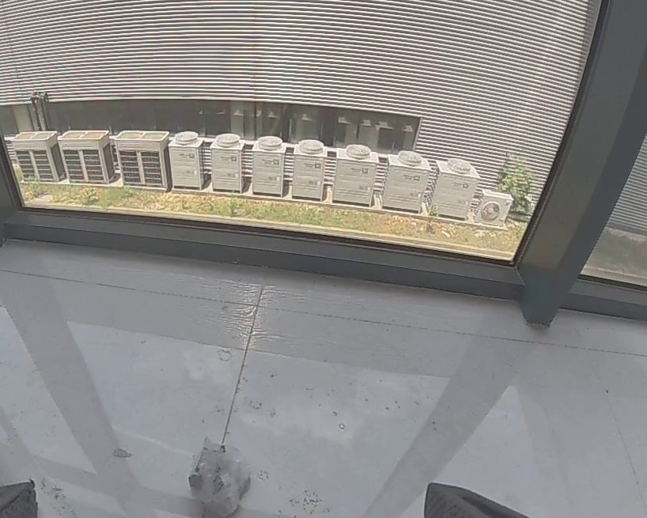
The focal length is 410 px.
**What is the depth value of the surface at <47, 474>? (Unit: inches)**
The camera is 19.9 inches from the surface at <47, 474>.

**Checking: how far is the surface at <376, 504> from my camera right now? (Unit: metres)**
The camera is 0.579 metres from the surface at <376, 504>.

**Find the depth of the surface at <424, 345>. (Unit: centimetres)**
Maybe 86.5 centimetres.

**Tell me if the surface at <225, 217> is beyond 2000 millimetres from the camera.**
no

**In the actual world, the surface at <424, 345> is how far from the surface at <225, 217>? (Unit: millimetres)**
About 567 millimetres, straight-line.

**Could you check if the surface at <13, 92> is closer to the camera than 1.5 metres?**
yes

